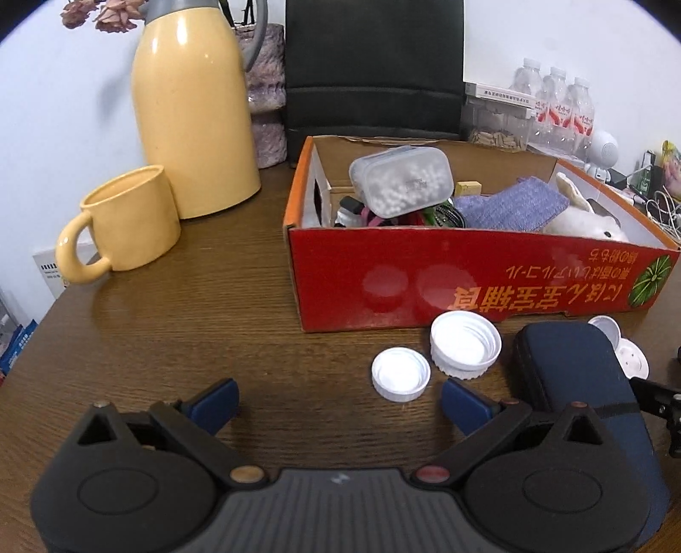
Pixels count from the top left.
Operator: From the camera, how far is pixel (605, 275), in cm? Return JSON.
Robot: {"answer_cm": 16.2}
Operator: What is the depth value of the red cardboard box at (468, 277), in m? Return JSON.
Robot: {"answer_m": 0.161}
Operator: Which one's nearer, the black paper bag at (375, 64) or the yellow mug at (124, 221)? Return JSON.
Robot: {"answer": "yellow mug"}
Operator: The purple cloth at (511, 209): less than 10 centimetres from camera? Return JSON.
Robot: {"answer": false}
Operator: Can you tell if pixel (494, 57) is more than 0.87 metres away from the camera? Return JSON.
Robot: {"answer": false}
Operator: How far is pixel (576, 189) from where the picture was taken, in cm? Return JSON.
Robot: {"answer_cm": 20.8}
